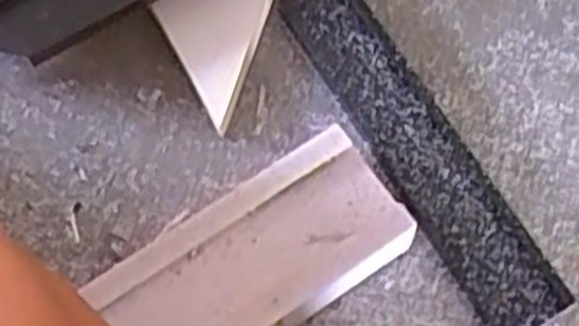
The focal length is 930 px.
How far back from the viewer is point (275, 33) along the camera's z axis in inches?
22.93

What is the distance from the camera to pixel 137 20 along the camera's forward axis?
1.903 feet

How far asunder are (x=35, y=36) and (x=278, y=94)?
0.481ft

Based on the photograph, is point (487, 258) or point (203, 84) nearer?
point (487, 258)

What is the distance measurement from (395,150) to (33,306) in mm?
299

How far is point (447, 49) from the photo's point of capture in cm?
57.3

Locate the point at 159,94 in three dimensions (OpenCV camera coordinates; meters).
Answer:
(-0.079, -0.042, 0.569)

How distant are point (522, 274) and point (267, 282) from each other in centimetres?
14.0

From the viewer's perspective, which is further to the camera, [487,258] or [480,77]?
[480,77]

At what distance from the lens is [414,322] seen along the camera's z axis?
1.712 feet

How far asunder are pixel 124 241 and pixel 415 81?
0.195 meters

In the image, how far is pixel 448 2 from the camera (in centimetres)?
58.7

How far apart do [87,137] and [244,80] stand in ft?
0.331

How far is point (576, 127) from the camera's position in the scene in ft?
1.816

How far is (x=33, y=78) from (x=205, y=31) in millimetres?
110

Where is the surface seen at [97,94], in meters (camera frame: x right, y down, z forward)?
(-0.118, -0.042, 0.573)

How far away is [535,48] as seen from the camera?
1.873 feet

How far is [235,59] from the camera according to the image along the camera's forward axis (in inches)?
22.43

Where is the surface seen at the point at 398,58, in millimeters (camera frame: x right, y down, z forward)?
(65, -62, 550)

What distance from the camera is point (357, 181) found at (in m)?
0.509
